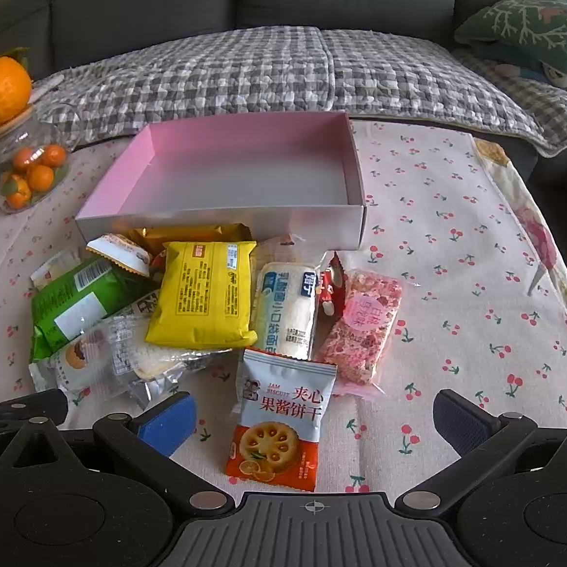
If the picture were rotated 270 degrees clockwise, would the yellow packet at 202,309 appear above or below the pink packet at 354,344?
Below
Which side of the pink packet at 354,344, right or left as the camera sees it, would you poke so that it slides farther from the green packet at 94,289?
Left
Which piece, left or right, would the yellow packet at 202,309 land in if the picture were sliced top to bottom at a point between the green packet at 94,289 and the yellow packet at 202,309?
Right
